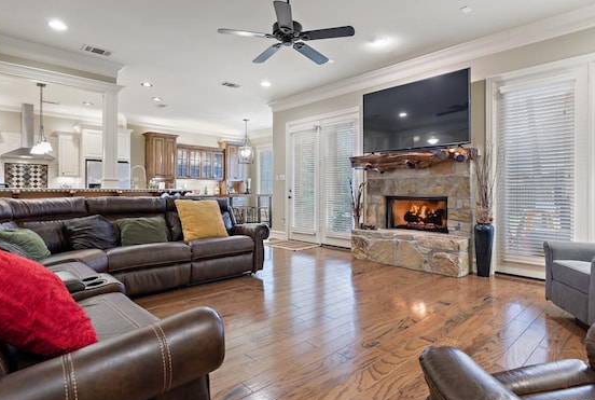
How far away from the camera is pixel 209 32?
397 centimetres

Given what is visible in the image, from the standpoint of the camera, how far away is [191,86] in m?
6.15

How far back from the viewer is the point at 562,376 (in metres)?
1.07

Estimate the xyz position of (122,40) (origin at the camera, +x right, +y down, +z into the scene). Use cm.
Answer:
(-219, -200, 421)

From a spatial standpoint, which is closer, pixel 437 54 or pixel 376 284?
pixel 376 284

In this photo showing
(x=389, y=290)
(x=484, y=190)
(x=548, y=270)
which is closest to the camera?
(x=548, y=270)

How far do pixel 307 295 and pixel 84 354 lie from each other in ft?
8.13

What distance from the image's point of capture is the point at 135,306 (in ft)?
5.86

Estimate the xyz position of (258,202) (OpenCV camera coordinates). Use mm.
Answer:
(-1233, 56, 10726)

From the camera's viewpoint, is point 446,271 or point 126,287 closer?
point 126,287

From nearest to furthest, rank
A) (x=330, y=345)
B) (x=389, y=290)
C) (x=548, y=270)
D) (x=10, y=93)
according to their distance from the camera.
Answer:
1. (x=330, y=345)
2. (x=548, y=270)
3. (x=389, y=290)
4. (x=10, y=93)

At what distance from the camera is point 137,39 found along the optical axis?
164 inches

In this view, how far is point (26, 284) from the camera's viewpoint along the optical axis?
1020mm

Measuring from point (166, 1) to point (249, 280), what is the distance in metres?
2.98

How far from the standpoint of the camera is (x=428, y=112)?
443 centimetres

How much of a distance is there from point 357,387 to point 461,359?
3.40ft

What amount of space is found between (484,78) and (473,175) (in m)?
1.21

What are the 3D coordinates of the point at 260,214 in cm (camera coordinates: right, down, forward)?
(-110, 41, 1012)

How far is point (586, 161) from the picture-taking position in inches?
135

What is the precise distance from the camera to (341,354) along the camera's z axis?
6.93 feet

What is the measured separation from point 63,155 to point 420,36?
7.71 meters

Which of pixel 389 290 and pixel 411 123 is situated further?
pixel 411 123

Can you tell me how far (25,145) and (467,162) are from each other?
27.2ft
